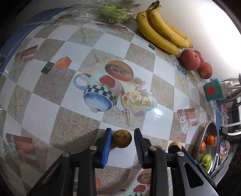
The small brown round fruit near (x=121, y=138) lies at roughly 0.111 m from the camera.
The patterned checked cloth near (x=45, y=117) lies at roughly 0.102 m from the camera.
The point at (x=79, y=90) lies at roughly 0.128 m from the camera.
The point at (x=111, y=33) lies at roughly 0.170 m from the camera.
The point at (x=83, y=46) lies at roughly 0.143 m from the camera.
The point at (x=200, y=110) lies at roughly 0.218 m from the camera.
